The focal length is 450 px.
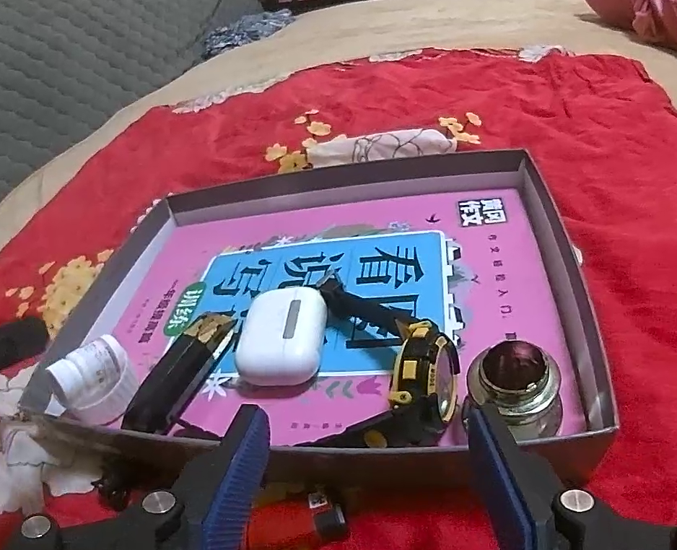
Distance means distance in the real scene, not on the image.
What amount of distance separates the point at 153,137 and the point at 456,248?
0.552 metres

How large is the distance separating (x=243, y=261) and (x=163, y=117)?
51.4 cm

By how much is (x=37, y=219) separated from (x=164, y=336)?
15.09 inches

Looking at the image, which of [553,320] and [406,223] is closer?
[553,320]

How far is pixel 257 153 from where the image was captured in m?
0.450

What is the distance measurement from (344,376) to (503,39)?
2.556ft

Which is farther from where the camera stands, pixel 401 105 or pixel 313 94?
pixel 313 94

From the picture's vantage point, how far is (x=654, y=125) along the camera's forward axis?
1.164ft

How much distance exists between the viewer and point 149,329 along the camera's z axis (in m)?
0.280

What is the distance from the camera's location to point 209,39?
4.287 ft

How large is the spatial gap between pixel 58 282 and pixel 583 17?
1.210 meters

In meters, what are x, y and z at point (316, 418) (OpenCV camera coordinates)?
(-0.011, 0.066, 0.198)

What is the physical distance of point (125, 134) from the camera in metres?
0.670

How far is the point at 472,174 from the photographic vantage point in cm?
31.1

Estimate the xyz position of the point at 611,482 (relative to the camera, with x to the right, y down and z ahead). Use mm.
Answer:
(108, 82, 140)

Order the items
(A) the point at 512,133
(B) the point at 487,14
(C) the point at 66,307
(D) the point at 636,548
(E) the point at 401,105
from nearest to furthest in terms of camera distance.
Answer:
1. (D) the point at 636,548
2. (C) the point at 66,307
3. (A) the point at 512,133
4. (E) the point at 401,105
5. (B) the point at 487,14

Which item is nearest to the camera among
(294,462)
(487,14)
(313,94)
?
(294,462)

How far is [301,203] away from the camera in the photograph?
0.349m

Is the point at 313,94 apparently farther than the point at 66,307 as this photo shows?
Yes

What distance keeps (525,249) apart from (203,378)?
0.201m

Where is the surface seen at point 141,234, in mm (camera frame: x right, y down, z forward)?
(-163, -35, 342)

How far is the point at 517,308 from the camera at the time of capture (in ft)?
0.719

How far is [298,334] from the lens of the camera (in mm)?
214
